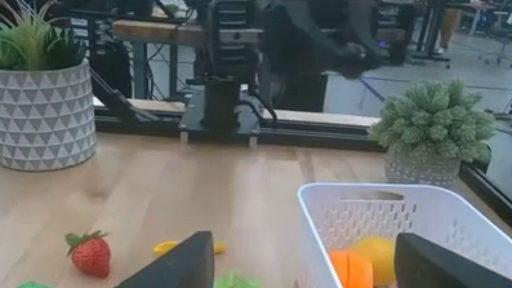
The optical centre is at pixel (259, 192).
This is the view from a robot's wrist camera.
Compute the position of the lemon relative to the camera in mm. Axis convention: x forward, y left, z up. (358, -101, -52)
